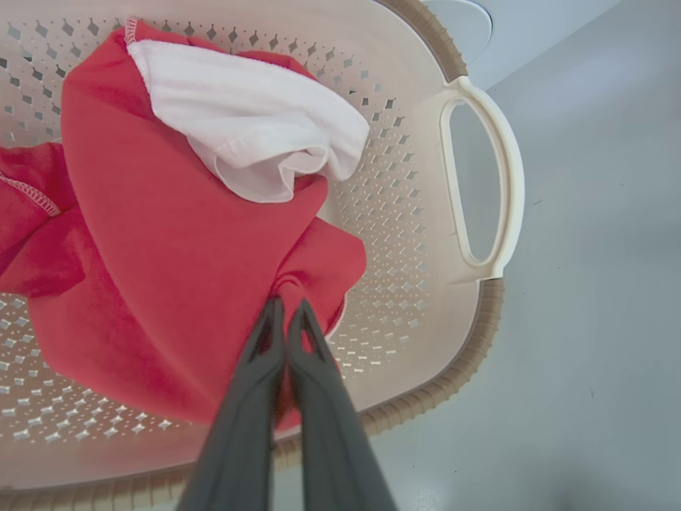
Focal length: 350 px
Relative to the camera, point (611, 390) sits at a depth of 53 centimeters.
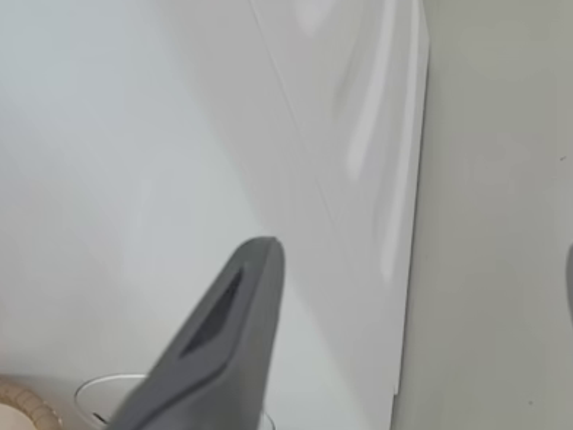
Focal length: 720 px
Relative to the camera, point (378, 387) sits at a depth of 42 centimeters.
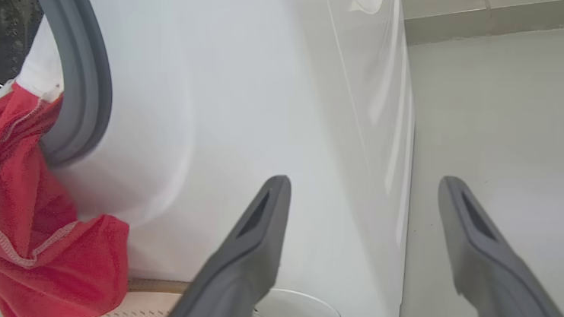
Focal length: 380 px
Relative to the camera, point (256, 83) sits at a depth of 22 centimeters.
